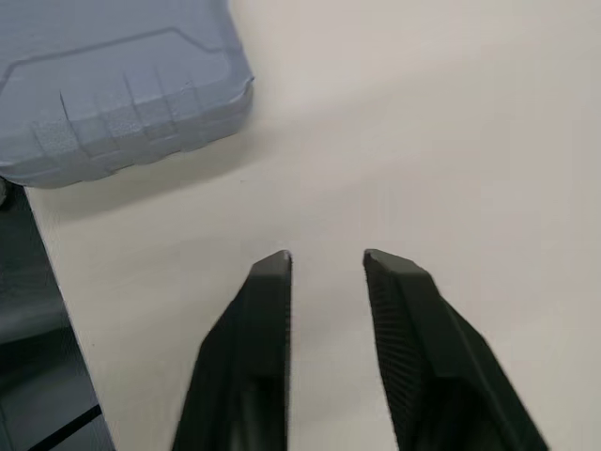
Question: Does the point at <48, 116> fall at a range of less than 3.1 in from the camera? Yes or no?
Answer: No

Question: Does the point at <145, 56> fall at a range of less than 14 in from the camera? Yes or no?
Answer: Yes

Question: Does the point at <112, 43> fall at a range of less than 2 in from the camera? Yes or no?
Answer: No

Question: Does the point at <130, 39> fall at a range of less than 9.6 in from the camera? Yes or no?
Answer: Yes

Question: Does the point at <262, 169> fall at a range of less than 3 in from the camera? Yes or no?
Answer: No

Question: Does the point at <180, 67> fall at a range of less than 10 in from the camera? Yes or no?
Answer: Yes

